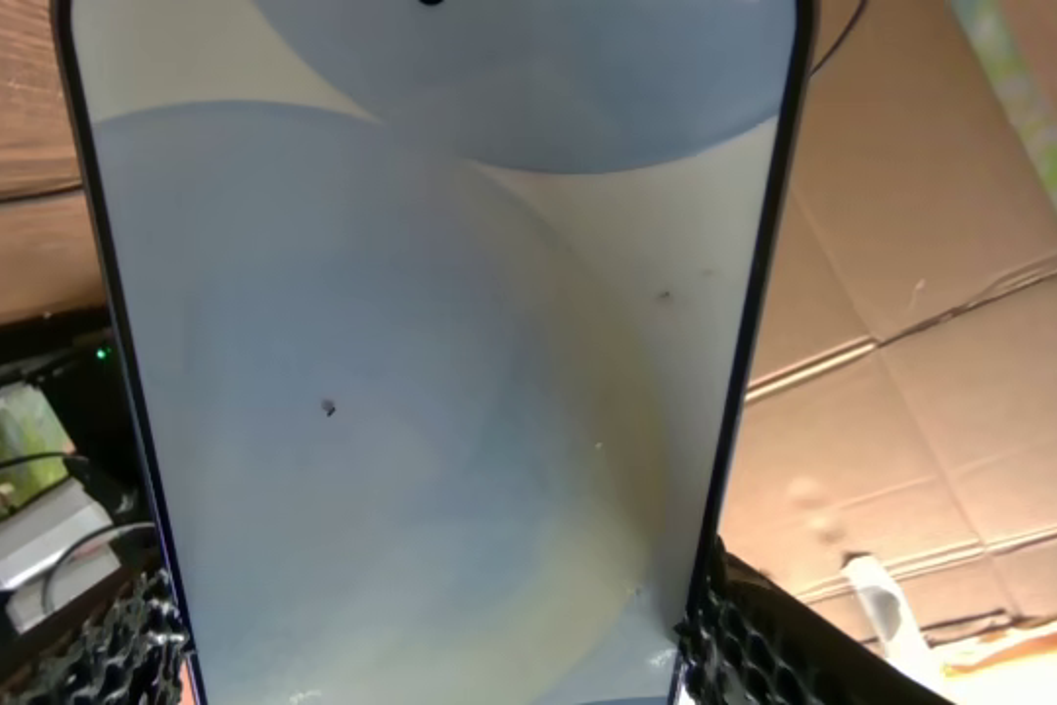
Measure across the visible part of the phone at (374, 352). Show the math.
Physical size ~ 7.9 cm
Edge pixels: (122, 352), (752, 352)
Size in the image = 752 - 122 = 630 px
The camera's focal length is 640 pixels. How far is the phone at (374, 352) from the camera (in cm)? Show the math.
Distance = focal length * physical size / size in the image = 640 * 7.9 / 630 = 8.0 cm
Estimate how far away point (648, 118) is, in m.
0.070
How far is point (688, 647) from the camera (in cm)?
9.4
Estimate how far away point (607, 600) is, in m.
0.091
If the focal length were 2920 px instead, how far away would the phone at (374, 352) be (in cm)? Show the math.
Distance = focal length * physical size / size in the image = 2920 * 7.9 / 630 = 36.6 cm
